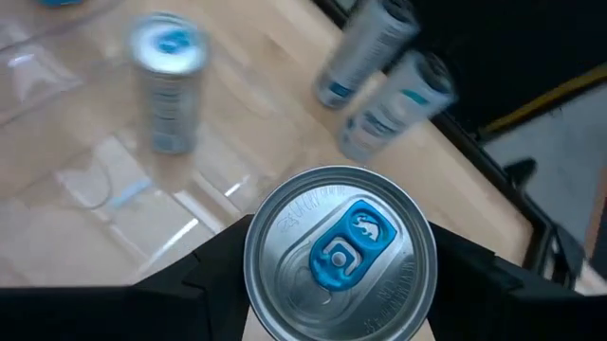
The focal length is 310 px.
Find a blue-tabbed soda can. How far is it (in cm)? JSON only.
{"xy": [169, 47], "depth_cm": 20.5}
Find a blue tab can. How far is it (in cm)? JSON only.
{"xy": [340, 247], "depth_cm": 8.5}
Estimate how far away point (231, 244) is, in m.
0.080
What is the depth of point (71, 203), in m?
0.272
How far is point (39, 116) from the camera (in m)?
0.285
